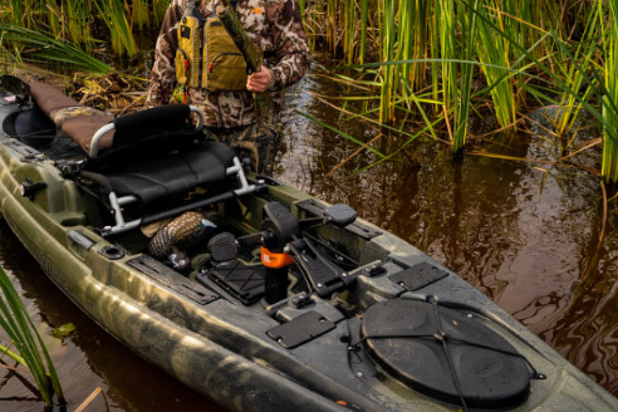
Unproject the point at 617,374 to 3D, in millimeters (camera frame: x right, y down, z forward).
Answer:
(1439, 788, 3176)

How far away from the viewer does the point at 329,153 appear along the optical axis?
229 inches

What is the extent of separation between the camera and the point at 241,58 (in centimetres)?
437

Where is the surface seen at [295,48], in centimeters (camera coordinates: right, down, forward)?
(-8, -103, 456)

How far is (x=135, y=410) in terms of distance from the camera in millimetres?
3260

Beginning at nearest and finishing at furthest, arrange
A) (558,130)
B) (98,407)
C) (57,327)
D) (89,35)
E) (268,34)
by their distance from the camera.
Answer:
1. (98,407)
2. (57,327)
3. (268,34)
4. (558,130)
5. (89,35)

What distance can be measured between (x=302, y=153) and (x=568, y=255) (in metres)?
2.46

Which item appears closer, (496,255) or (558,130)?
(496,255)

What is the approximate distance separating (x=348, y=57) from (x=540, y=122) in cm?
215

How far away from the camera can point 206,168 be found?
3951mm

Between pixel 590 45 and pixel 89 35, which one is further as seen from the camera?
pixel 89 35

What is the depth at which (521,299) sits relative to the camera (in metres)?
3.78

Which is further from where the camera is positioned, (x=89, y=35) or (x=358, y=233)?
(x=89, y=35)

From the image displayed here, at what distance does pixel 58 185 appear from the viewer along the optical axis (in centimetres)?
405

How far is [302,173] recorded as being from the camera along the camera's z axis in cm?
548

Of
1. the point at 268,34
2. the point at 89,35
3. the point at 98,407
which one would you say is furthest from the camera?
the point at 89,35

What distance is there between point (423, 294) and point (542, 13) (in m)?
3.92

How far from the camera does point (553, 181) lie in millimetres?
5094

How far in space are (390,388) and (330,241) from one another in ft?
3.96

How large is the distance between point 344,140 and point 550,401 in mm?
3781

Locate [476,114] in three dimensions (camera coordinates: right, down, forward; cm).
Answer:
(156, -85, 641)

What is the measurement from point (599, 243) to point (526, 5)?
210 centimetres

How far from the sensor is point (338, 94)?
22.9ft
